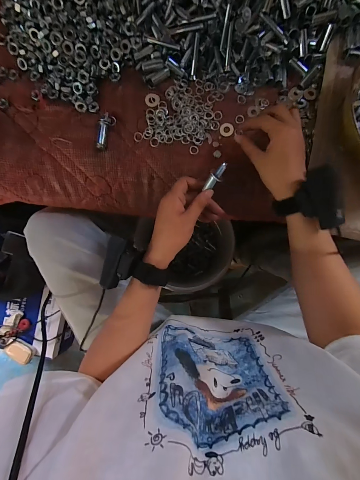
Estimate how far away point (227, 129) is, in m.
0.37
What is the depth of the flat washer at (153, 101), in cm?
37.4
